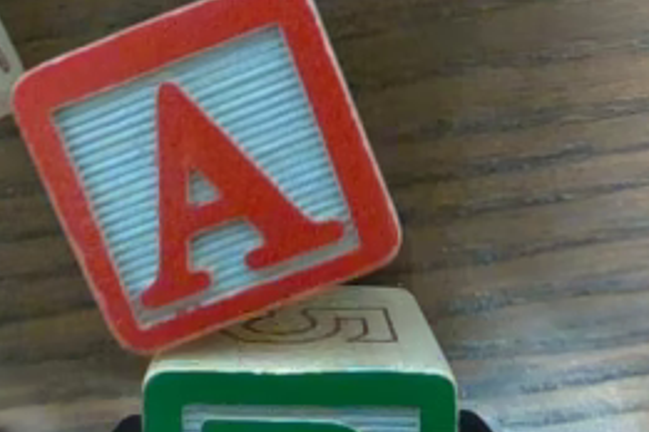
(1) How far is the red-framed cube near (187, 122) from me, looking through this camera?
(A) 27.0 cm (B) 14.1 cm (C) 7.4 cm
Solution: (C)
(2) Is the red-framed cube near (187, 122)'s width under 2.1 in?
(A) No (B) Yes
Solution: (B)
